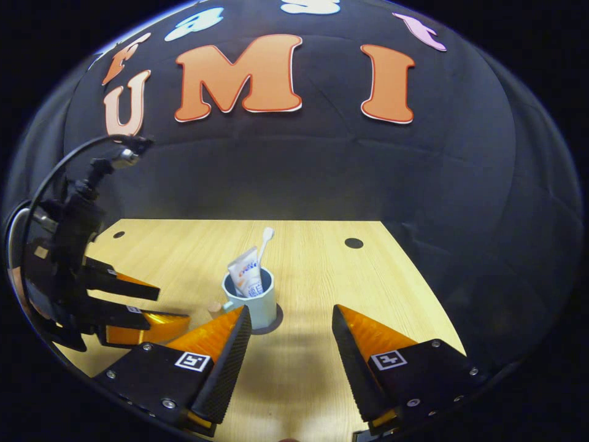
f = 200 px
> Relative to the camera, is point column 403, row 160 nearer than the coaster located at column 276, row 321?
Nope.
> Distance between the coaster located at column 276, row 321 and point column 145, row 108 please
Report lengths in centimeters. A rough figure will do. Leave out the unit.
83
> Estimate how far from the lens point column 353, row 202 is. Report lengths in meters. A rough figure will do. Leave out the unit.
0.62
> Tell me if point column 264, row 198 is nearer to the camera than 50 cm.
Nope.
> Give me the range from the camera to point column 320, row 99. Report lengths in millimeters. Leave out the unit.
440
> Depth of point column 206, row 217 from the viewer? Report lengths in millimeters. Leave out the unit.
680
